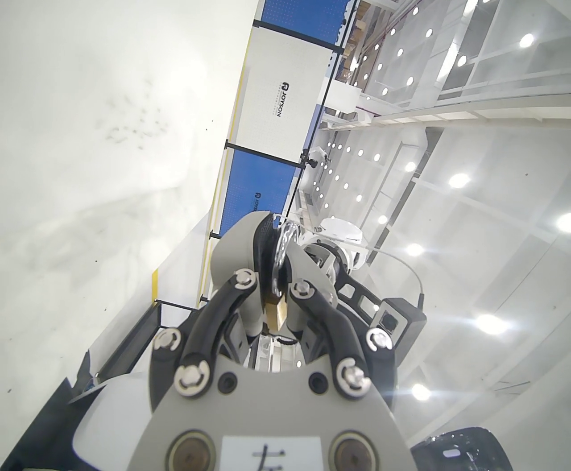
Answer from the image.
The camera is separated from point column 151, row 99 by twenty-three centimetres.
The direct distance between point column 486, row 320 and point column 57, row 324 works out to eight hundred twenty-six centimetres.
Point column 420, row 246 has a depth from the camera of seven hundred ninety-four centimetres.
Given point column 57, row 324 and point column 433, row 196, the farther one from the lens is point column 433, row 196.
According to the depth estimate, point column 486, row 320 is five hundred forty-six centimetres from the camera.
